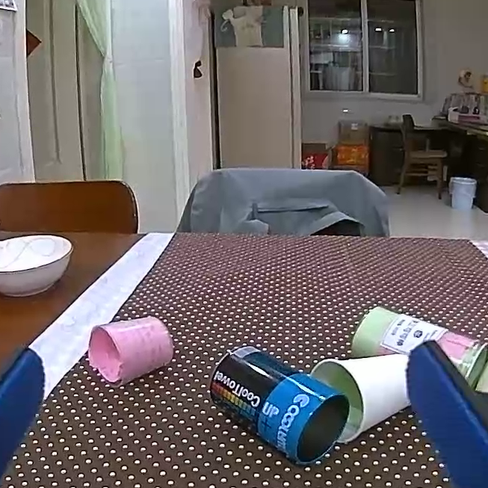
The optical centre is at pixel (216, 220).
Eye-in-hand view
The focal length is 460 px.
Question: Give the 3D coordinates of the small pink cup relative to the camera origin, in inches, with the axis convention x right, y down, z forward.
Answer: (-3.8, 4.9, 17.0)

